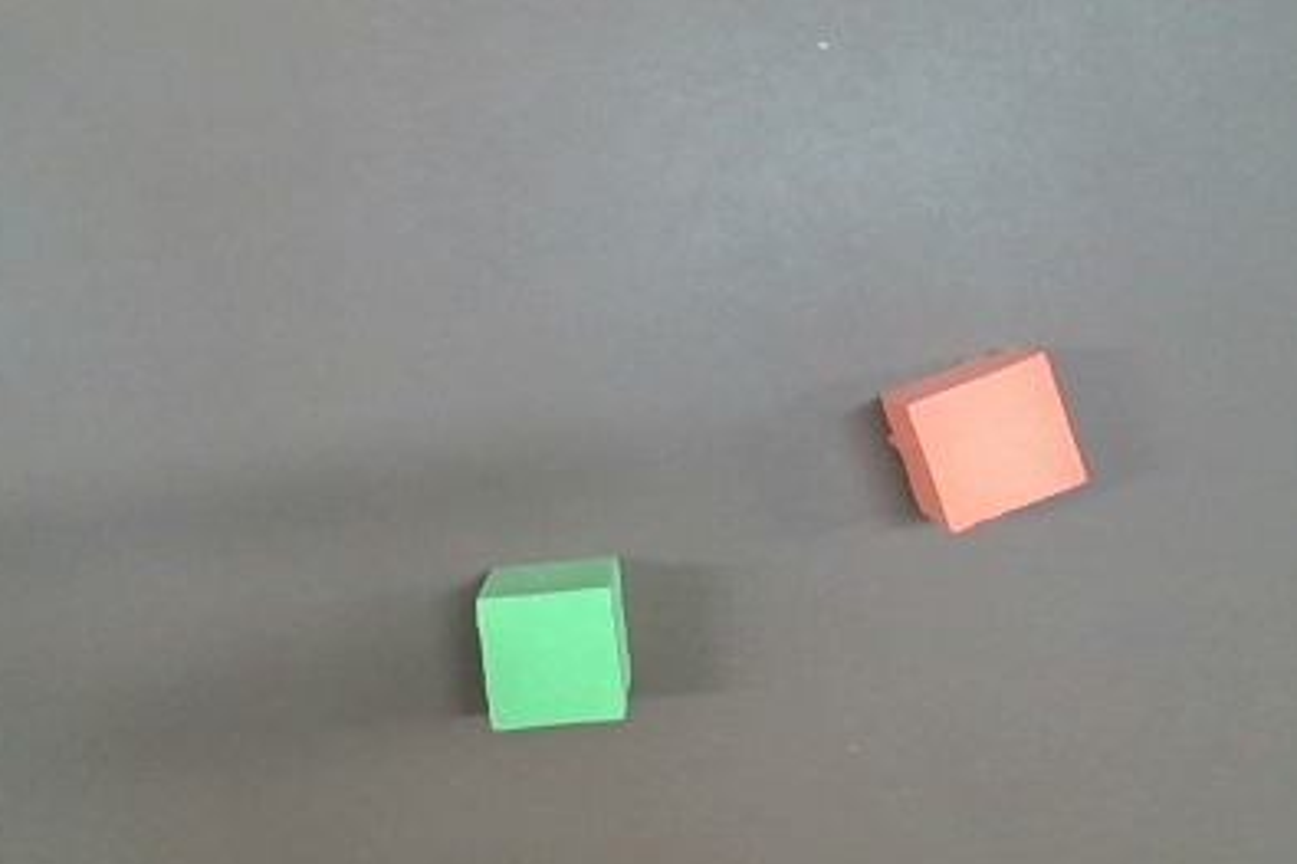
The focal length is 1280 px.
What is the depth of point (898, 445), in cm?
58.0
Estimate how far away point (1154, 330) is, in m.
0.581
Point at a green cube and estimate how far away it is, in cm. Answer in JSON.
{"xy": [553, 632], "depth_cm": 54.9}
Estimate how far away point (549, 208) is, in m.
0.579
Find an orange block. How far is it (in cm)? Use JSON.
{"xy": [983, 435], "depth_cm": 53.0}
